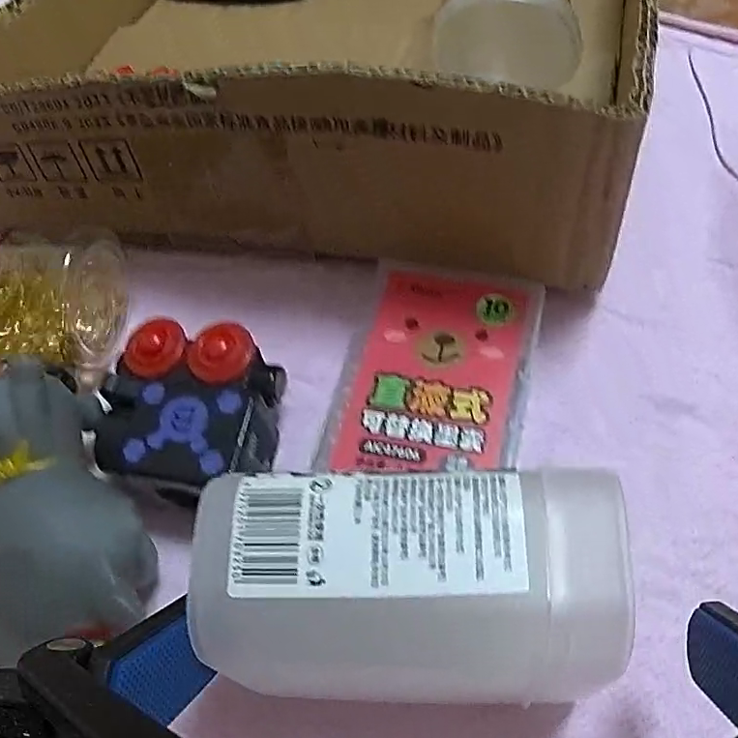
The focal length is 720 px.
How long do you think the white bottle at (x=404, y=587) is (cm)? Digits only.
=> 8.3
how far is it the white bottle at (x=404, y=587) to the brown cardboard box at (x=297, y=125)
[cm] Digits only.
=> 13.2
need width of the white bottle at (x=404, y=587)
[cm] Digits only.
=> 4.4
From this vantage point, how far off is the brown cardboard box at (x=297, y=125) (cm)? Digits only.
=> 18.3
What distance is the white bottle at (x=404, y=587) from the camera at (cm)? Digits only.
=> 12.6
